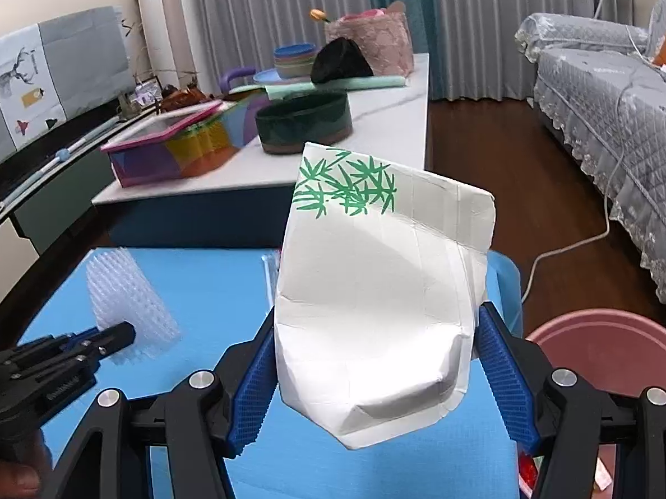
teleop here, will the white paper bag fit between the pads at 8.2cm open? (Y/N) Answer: Y
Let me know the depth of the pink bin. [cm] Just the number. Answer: 32.7
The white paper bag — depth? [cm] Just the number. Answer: 10.6
